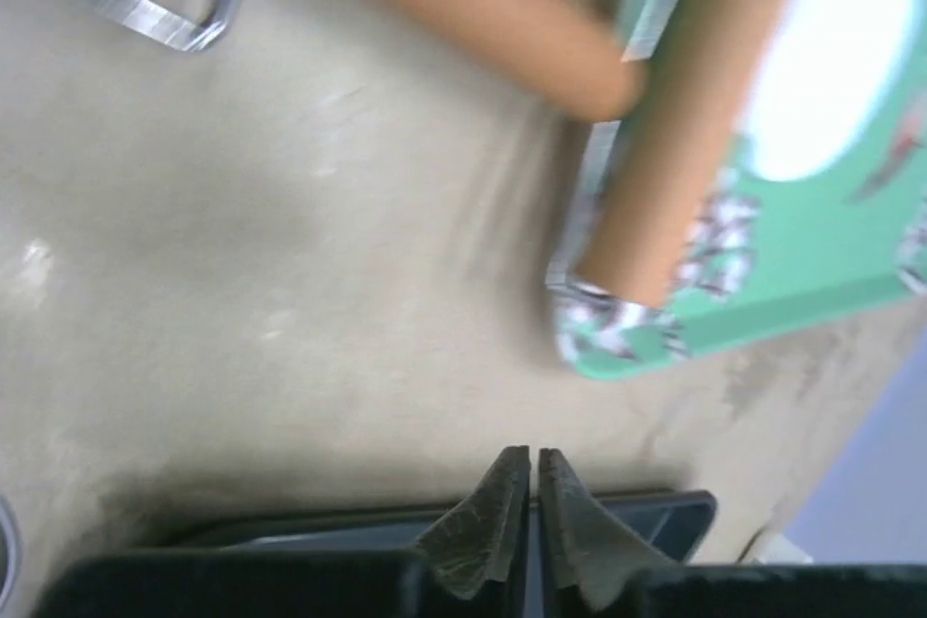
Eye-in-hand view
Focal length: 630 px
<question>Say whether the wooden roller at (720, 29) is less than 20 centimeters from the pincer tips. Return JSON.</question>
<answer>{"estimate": true}</answer>
